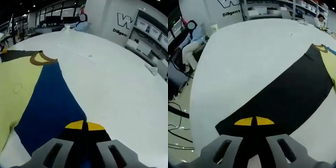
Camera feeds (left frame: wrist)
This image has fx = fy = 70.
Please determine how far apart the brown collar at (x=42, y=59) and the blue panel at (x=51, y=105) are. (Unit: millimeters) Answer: They're about 180 mm apart.
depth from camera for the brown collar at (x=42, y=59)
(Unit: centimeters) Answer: Looks like 22.2 cm.
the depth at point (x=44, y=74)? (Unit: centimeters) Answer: Maybe 17.6 cm.
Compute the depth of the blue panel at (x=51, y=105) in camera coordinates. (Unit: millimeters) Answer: About 127 mm.
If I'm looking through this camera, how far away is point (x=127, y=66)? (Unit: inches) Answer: Point (x=127, y=66) sits about 12.4 in away.
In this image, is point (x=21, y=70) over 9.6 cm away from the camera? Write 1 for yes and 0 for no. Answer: 1
